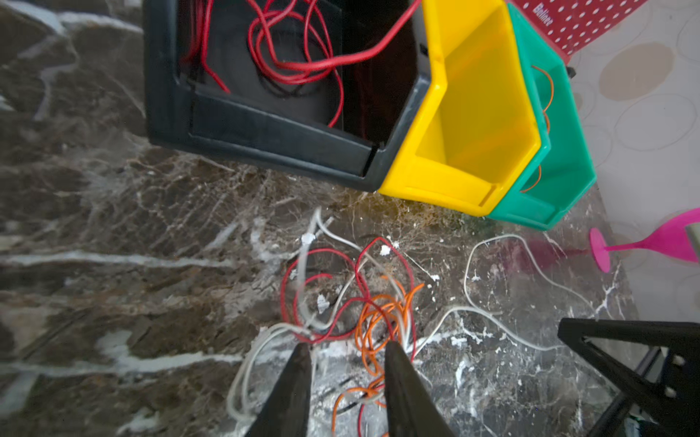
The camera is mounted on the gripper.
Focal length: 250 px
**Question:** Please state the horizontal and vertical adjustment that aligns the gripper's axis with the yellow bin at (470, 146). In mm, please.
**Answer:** right by 115 and up by 41

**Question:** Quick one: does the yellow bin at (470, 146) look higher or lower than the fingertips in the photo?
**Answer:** higher

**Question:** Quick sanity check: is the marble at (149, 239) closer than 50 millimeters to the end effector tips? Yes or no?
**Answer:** no

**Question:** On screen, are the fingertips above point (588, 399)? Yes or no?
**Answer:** yes

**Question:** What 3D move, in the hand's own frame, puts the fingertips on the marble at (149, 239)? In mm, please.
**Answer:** left by 94, up by 27 and forward by 38

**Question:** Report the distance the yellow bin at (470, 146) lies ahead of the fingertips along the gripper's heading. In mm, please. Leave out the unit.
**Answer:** 169

